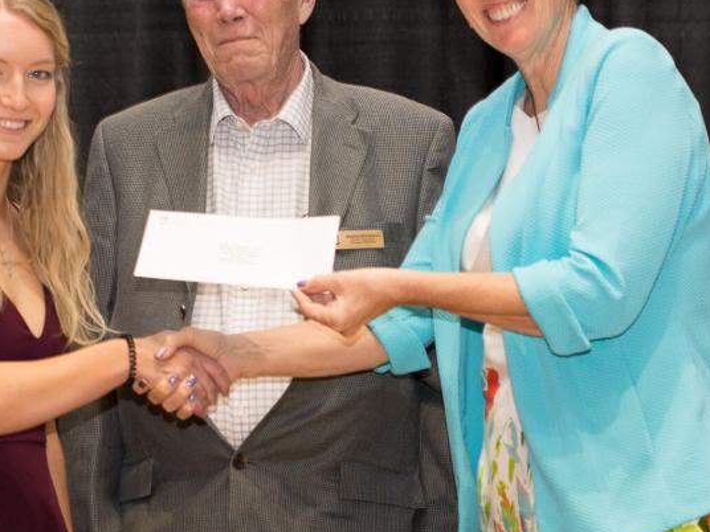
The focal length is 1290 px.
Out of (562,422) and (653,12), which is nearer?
(562,422)

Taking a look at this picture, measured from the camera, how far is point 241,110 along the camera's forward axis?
119 inches

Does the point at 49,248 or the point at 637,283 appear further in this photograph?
the point at 49,248

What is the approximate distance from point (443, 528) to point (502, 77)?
1.74 m

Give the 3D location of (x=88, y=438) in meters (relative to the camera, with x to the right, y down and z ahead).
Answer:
(-0.61, 0.39, 2.91)

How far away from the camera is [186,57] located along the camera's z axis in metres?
4.13

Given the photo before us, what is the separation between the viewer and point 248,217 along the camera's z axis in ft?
8.64

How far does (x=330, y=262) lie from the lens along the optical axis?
2.42 meters

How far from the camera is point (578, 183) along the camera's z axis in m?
2.21

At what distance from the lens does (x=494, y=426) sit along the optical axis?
2.45 meters

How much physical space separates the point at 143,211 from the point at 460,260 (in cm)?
79

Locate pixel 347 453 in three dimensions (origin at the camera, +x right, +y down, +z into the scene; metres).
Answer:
(-0.02, 0.41, 2.86)

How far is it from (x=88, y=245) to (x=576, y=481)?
46.0 inches

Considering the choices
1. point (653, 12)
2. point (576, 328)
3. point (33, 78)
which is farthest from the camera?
point (653, 12)

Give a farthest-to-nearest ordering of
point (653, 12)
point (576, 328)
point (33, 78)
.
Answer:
point (653, 12) → point (33, 78) → point (576, 328)

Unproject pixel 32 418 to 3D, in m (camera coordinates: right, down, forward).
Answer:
(-0.59, 0.28, 2.34)

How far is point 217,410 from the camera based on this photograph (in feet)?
9.37

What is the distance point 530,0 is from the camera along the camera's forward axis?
7.94ft

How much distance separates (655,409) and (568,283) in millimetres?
256

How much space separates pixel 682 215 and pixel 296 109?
1.10 m

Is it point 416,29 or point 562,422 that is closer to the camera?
point 562,422

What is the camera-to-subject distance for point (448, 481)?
296 centimetres

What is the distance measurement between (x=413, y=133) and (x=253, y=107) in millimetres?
381
